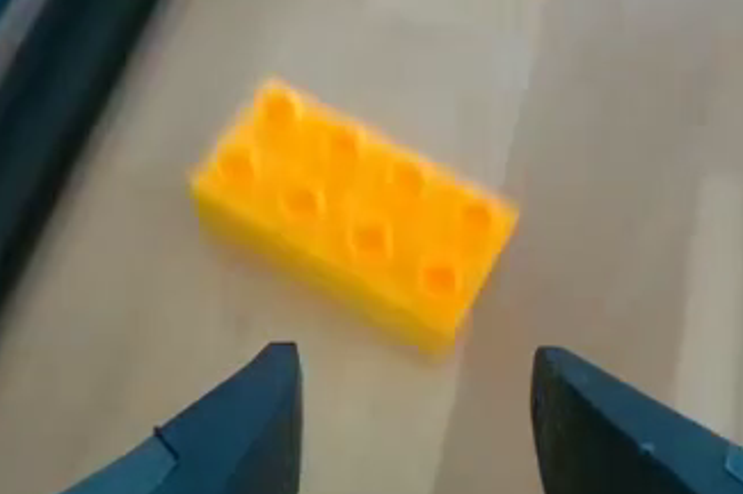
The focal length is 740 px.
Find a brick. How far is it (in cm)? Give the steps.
Position in the image: (355, 213)
Opposite edges: (221, 138), (481, 287)
Apparent span = √((481 − 221)² + (287 − 138)²) = 300 px
True span ≈ 6.8 cm
Depth = focal length × true span ÷ apparent span = 740 × 6.8 ÷ 300 = 16.8 cm
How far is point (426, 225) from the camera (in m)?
0.163
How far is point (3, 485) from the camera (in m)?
0.149
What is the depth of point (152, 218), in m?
0.177
